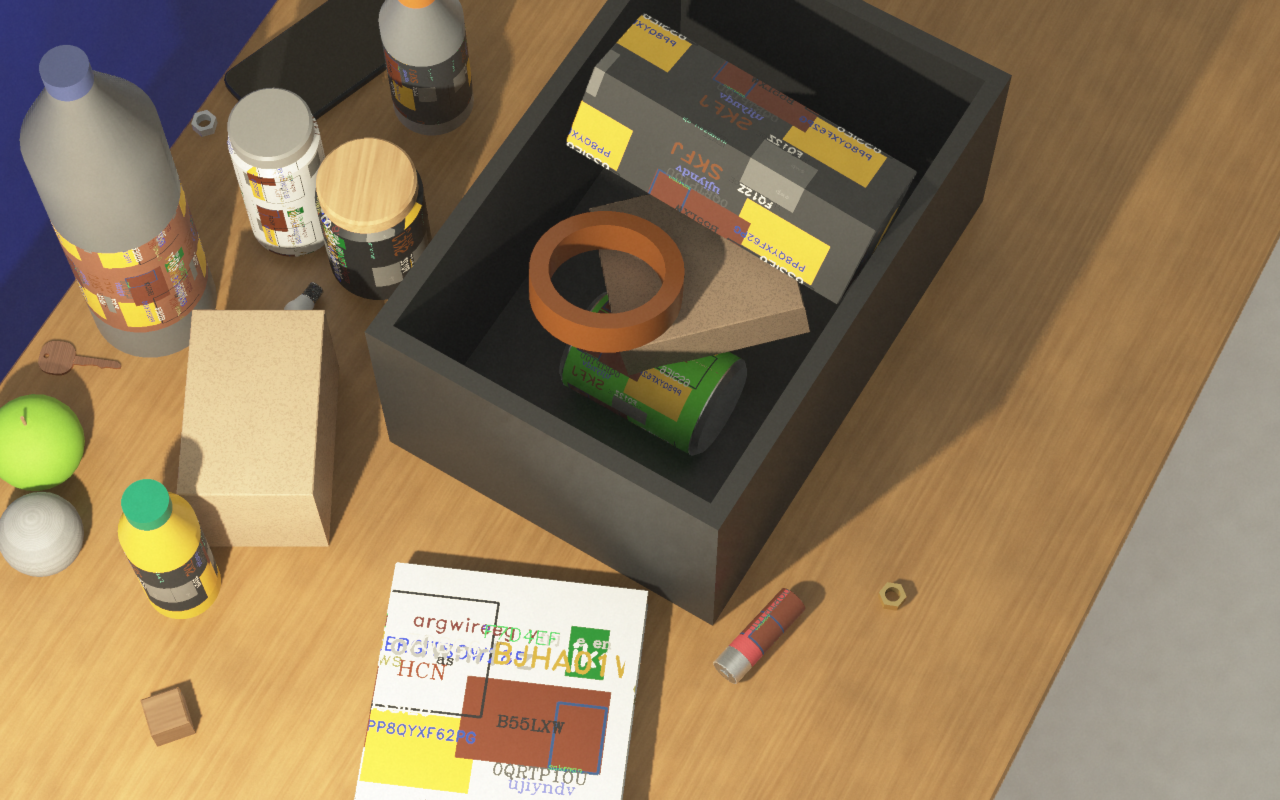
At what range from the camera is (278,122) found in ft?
5.724

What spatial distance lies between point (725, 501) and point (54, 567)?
1.518 feet

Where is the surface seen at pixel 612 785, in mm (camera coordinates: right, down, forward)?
(-18, 247, 1666)

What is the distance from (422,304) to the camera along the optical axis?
1.675 meters

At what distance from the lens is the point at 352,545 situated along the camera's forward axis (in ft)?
5.789

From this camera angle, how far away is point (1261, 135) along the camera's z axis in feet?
6.219

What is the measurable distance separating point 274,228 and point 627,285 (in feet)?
0.880

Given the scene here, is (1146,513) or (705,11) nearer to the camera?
(705,11)

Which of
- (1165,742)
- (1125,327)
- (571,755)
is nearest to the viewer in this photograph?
(571,755)

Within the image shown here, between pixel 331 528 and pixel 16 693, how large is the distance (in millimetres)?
234

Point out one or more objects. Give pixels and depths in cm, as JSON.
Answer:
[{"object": "nut", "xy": [202, 117], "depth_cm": 190.3}, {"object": "bottle", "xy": [167, 550], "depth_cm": 164.6}]

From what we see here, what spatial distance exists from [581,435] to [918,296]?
330mm

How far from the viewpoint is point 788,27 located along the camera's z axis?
180.0cm

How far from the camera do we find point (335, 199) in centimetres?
175.0

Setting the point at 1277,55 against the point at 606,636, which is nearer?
the point at 606,636

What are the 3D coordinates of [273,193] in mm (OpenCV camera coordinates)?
(-249, -141, 1769)

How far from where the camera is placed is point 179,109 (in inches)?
94.12

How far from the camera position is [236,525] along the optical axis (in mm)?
1730
